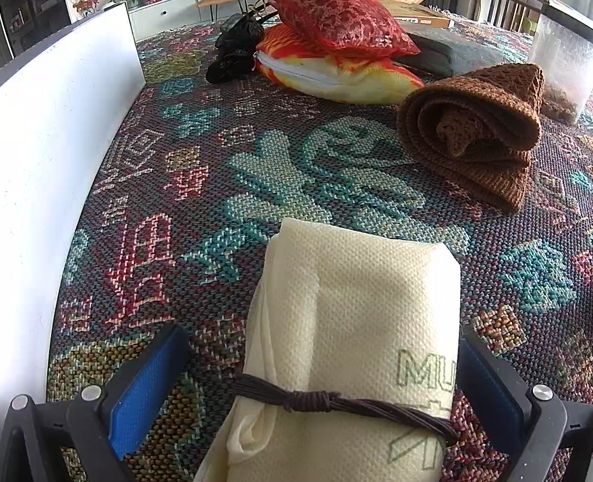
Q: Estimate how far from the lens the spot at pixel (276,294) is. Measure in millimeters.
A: 87 millimeters, roughly.
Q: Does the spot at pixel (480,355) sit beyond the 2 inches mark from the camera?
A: Yep
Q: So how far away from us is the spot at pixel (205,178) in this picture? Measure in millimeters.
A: Approximately 165 millimeters.
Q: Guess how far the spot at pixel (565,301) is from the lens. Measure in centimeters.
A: I'd estimate 10.6 centimeters.
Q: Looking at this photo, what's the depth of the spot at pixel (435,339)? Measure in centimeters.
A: It's about 7.3 centimeters away.
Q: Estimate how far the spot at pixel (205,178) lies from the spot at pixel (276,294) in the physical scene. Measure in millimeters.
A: Somewhere around 104 millimeters.
